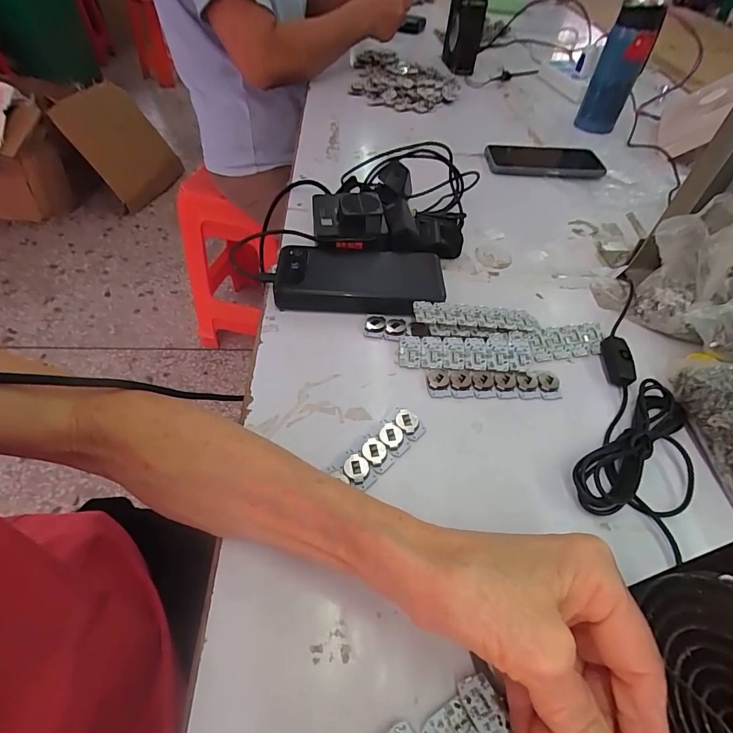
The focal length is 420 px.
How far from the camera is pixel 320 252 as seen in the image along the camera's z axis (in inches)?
16.14

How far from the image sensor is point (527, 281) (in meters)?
0.437

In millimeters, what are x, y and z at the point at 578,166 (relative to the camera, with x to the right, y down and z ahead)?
(310, -290, 631)

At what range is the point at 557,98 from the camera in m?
0.840

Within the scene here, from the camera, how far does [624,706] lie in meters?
0.159

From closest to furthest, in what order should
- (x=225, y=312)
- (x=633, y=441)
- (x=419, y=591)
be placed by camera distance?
(x=419, y=591), (x=633, y=441), (x=225, y=312)

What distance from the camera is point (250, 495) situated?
21.7 cm

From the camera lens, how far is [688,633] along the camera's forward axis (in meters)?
0.177

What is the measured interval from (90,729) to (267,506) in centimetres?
21.4

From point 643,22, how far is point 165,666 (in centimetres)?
97.7

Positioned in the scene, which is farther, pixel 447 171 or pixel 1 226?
pixel 1 226

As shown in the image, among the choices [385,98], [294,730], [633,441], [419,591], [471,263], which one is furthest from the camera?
[385,98]

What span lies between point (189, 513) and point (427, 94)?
2.702 feet

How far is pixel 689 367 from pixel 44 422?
1.440 ft

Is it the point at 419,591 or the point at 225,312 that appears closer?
the point at 419,591

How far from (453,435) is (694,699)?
177 mm

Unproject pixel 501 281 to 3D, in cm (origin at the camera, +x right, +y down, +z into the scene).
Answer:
(13.9, -8.6, 43.8)

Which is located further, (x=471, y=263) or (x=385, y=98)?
(x=385, y=98)

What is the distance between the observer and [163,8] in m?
0.823

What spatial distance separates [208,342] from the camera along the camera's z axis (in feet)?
4.714

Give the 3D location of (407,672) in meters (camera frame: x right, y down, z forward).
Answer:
(0.021, 0.159, 0.208)

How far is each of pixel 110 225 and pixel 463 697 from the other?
2.331 m

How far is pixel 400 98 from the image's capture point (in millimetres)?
770
